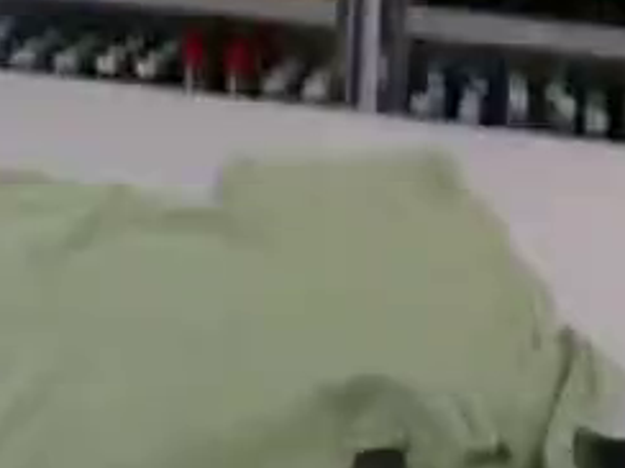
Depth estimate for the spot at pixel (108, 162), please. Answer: ~0.626 m
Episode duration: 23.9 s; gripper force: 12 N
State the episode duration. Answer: 23.9 s
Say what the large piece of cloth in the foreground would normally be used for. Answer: Probably wearing, as clothing
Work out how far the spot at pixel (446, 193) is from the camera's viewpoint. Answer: ~0.577 m
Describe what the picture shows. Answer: A blurry view of a rumpled light green cloth, possibly a garment, lying on a white surface, with rows of small pale and red items on dark shelving behind it.
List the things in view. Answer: Green cloth, white surface, shelving with small pale and red items, dark gripper tips
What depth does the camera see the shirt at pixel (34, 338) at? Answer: ~0.429 m
